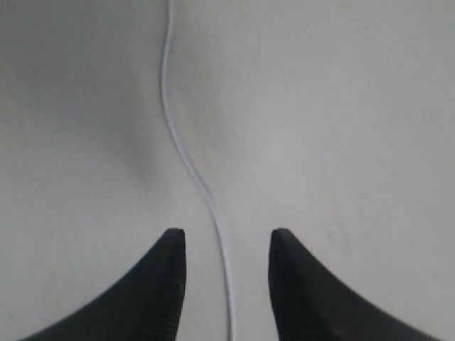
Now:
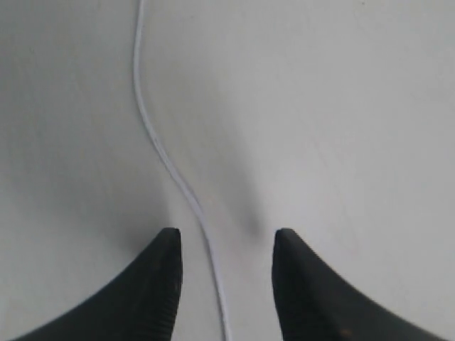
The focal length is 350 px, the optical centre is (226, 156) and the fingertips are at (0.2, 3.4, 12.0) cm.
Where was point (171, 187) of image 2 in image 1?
[189, 185]
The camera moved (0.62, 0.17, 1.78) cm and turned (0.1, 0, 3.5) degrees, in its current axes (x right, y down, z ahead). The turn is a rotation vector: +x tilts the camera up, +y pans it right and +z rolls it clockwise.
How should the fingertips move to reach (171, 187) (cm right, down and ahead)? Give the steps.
Same point in image 1: (189, 185)
Lens distortion: small
Corrected for the turn = (189, 185) rotated by (-0.1, 0, -3.5) degrees = (191, 188)
Disparity in x = 191 - 171 = 20 px
Pixels from centre = 191 - 226 = -35 px
Depth = (focal length * move right - pixels from centre * move ahead) / disparity = (350 * 0.62 - (-35) * 1.78) / 20 = (217 - (-62.3)) / 20 = 279.3 / 20 = 14.0 cm
Right of the camera = (x - centre x) * depth / focal length = (171 - 226) * 14.0 / 350 = -2.2 cm
Down from the camera = (y - centre y) * depth / focal length = (187 - 156) * 14.0 / 350 = 1.2 cm
From the fingertips = (right, down, depth) - fingertips = (-2.2, 1.2, 14.0) - (0.2, 3.4, 12.0) = (-2.4, -2.2, 2.0) cm
Between the fingers? no
